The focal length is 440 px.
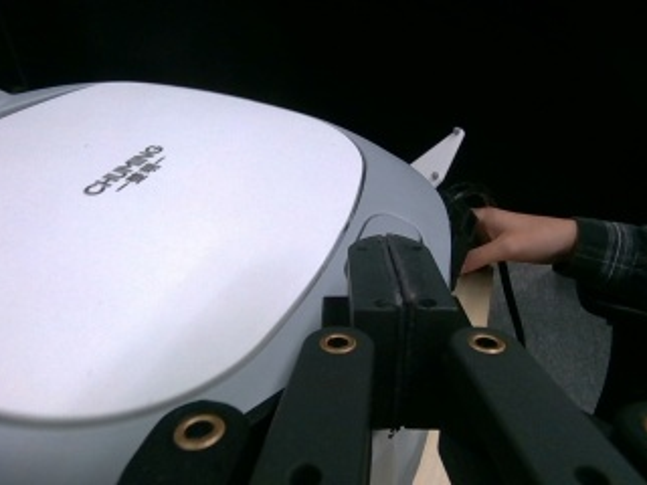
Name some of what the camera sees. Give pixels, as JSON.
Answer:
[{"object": "white lid", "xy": [120, 233]}]

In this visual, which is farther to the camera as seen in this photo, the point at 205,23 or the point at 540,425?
the point at 205,23

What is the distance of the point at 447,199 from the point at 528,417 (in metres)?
0.391

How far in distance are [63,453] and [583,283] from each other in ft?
1.548

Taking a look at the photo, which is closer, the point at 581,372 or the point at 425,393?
the point at 425,393

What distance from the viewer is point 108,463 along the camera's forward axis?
0.070 metres

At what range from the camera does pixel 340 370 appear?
0.065 meters

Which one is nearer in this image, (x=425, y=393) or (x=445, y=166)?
(x=425, y=393)

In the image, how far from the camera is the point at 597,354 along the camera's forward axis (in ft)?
3.993

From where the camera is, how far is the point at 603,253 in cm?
40.5

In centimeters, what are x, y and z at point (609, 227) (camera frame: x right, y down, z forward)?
(28.0, -1.5, 41.4)

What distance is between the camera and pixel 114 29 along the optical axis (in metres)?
0.641

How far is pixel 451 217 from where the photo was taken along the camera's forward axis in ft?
1.435

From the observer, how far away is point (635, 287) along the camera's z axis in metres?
0.404

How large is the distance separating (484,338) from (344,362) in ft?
0.080

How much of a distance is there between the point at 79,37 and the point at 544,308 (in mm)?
1360

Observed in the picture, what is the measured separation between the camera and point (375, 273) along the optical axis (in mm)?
92

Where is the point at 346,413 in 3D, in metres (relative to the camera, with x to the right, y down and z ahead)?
(0.003, 0.022, 0.057)
